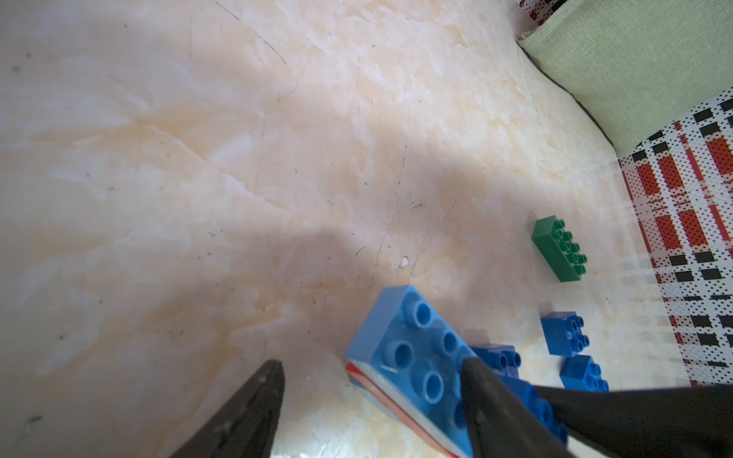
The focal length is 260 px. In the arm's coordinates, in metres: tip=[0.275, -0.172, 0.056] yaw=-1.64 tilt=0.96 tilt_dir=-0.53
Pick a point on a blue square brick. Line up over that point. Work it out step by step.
Blue square brick: pixel (566, 341)
Going straight down, the gripper lands at: (370, 372)
Gap right in the picture: about 0.225 m
Gap up in the picture: about 0.004 m
Picture right, in the arm's axes = (cos(yaw), sin(yaw)) = (cos(-1.64), sin(-1.64)) = (-0.069, -0.998)
Picture up, in the arm's axes = (-sin(yaw), cos(yaw)) = (0.998, -0.069)
Move = gap right * picture right + gap up * picture up = 0.225 * (-0.069, -0.998) + 0.004 * (0.998, -0.069) = (-0.012, -0.225) m
Target = tip + move = (0.275, -0.172) + (-0.012, -0.225) = (0.263, -0.397) m
Length of the move = sqrt((-0.012)^2 + (-0.225)^2) = 0.225 m
Already lined up (within 0.02 m)? 0.225 >= 0.02, so no
